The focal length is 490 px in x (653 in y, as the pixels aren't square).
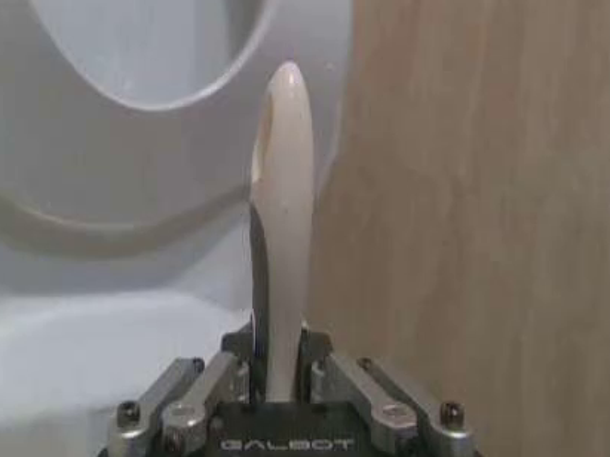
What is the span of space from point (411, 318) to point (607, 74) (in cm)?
33.5

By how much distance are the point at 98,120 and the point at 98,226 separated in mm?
52

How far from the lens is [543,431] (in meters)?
0.61

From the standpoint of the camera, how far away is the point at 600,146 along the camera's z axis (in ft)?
1.90

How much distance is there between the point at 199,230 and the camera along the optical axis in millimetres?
343

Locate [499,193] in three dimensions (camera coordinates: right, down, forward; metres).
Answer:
(0.249, -0.035, 0.652)

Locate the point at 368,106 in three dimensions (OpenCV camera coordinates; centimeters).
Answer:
(10.1, -14.9, 79.2)

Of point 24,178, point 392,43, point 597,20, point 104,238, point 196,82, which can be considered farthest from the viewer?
point 392,43

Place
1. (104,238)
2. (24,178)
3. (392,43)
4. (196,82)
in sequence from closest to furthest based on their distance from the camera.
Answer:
(24,178) → (104,238) → (196,82) → (392,43)

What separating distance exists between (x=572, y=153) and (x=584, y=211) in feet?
0.17

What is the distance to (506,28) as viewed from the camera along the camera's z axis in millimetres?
651

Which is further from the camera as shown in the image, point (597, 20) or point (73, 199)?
point (597, 20)

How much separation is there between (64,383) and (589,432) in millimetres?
566

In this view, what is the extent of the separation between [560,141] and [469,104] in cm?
12.1

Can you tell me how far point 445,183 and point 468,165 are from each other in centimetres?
3.6

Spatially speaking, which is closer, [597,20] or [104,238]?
[104,238]

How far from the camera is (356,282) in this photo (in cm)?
79.9

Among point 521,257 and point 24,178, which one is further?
point 521,257

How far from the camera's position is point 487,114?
66.5 cm

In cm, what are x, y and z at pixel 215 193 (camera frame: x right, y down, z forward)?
(-6.5, -1.9, 34.3)

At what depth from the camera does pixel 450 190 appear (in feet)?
2.29

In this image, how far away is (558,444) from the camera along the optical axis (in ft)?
1.97

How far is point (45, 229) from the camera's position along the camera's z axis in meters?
0.27
